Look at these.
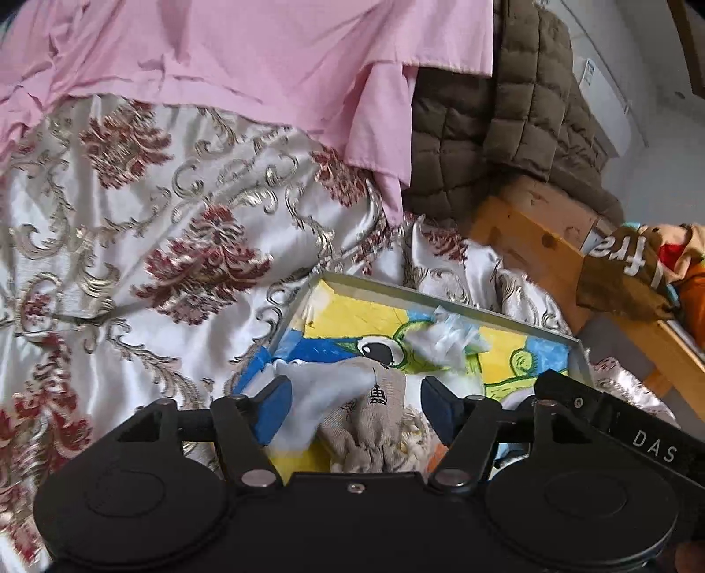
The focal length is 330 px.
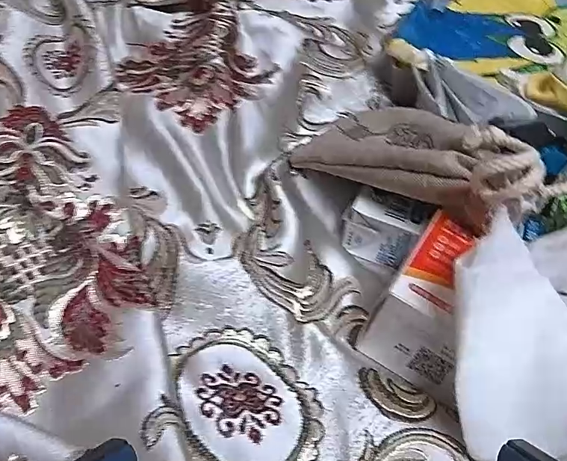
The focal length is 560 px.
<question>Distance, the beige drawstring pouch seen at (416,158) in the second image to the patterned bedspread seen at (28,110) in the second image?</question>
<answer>about 22.3 centimeters</answer>
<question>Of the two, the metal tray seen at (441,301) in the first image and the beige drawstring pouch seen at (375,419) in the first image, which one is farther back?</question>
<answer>the metal tray</answer>
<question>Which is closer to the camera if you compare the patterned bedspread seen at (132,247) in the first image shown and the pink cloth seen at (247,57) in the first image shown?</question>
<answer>the patterned bedspread</answer>
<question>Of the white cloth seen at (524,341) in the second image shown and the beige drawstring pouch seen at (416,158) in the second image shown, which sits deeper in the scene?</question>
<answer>the beige drawstring pouch</answer>
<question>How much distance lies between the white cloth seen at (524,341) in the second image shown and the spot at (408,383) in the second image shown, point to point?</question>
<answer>about 5.9 centimeters</answer>
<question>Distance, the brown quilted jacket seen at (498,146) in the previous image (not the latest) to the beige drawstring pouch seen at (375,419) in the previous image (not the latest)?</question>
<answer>about 53.2 centimeters</answer>
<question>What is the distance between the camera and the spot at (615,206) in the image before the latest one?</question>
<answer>about 60.9 centimeters</answer>
